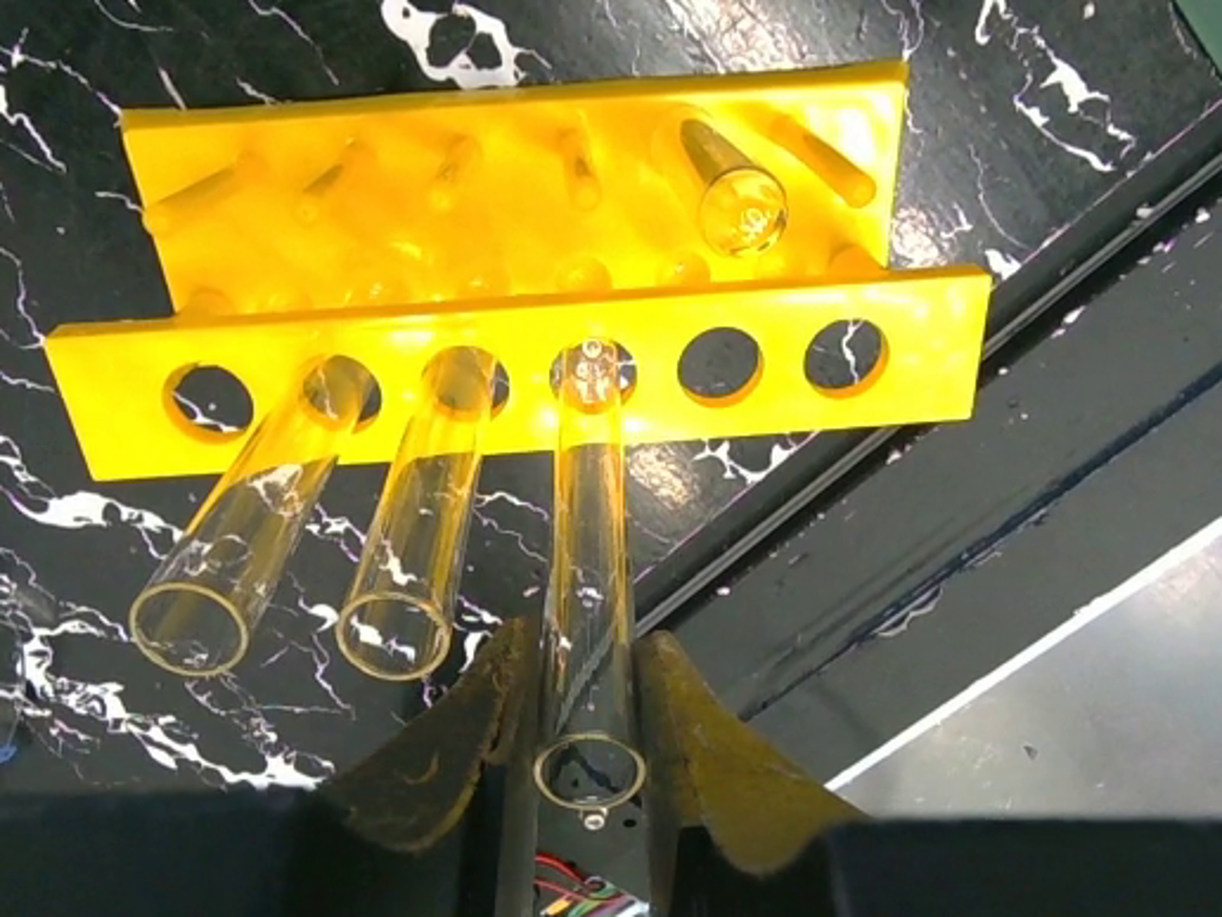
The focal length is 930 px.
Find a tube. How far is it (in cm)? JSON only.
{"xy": [399, 607], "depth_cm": 15.8}
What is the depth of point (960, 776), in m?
0.440
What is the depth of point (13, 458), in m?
0.329
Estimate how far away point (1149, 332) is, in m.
0.329
